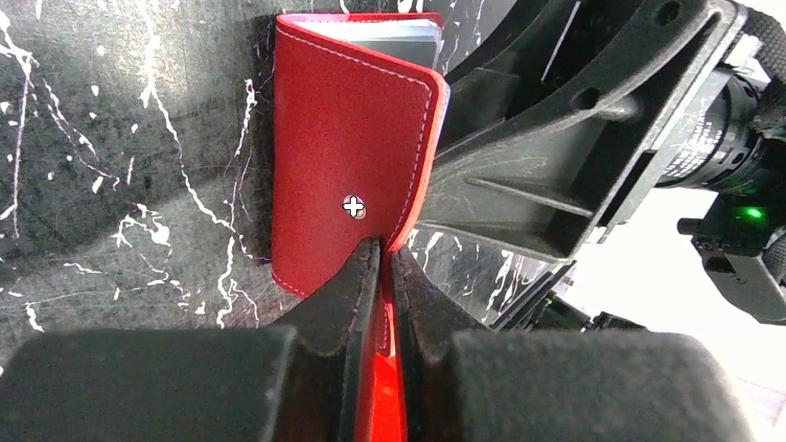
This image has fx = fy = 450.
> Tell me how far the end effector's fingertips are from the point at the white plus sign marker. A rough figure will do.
About 2 centimeters from the point at the white plus sign marker.
